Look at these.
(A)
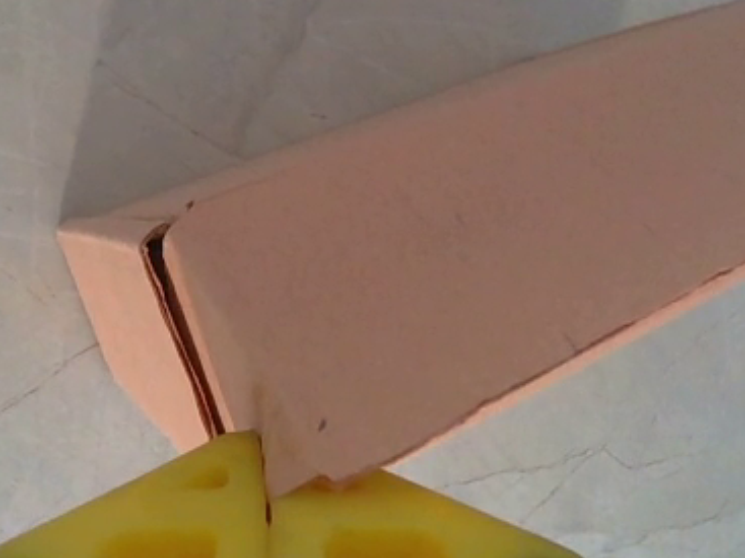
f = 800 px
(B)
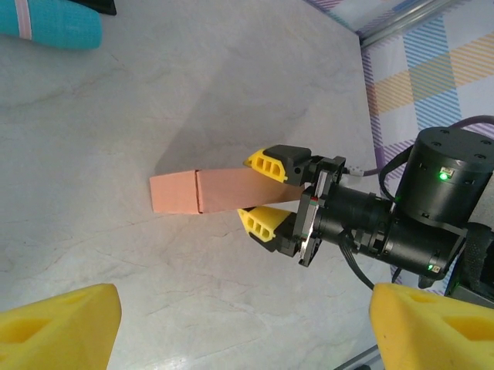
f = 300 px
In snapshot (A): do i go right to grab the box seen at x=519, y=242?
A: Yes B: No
A
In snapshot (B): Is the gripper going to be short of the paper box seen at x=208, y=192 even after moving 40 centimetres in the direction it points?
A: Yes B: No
B
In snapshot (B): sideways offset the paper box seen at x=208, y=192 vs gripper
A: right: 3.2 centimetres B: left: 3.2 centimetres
B
